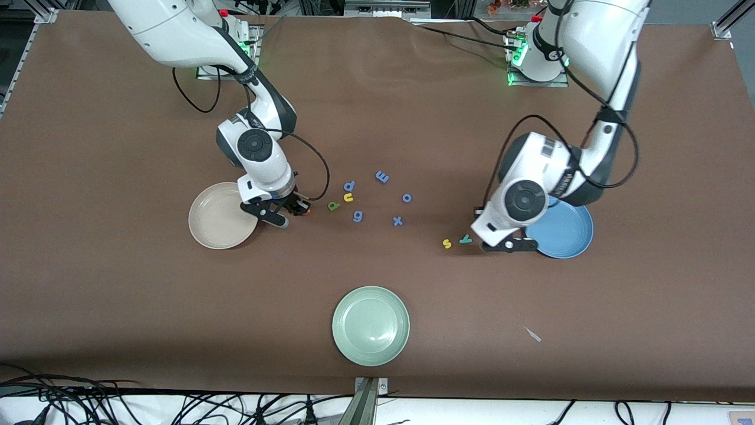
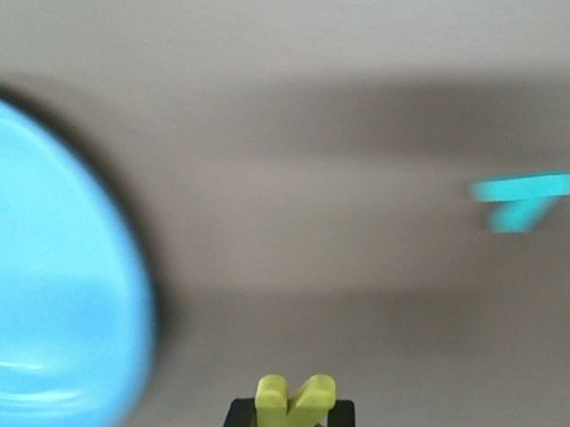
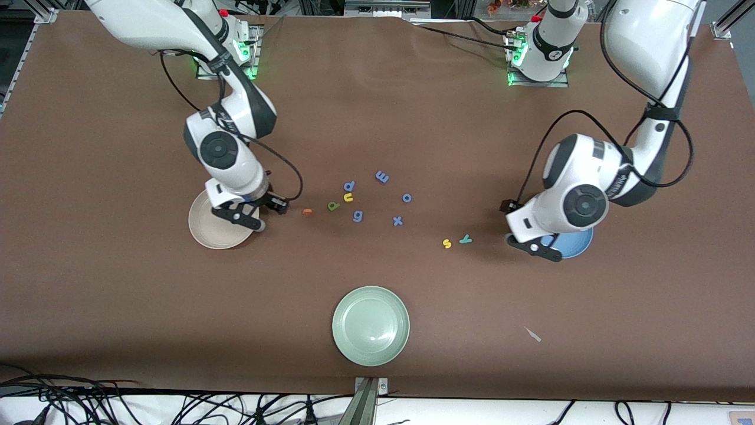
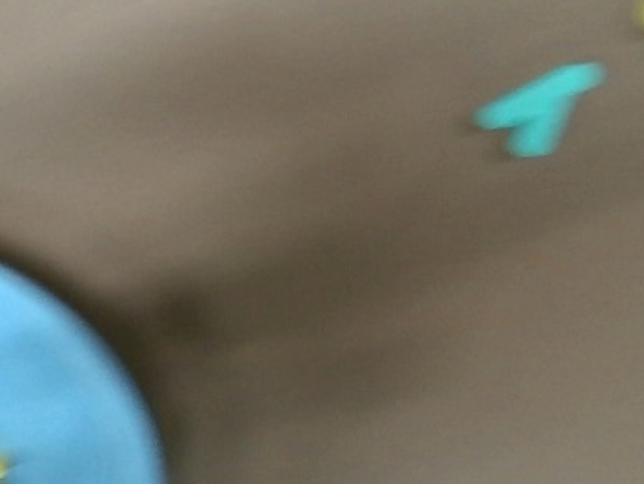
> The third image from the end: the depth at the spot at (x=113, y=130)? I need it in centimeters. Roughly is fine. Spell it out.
twenty-four centimetres
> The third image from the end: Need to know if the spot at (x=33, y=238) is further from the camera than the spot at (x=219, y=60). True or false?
true
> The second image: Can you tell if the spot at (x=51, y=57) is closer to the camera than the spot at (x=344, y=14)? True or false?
false
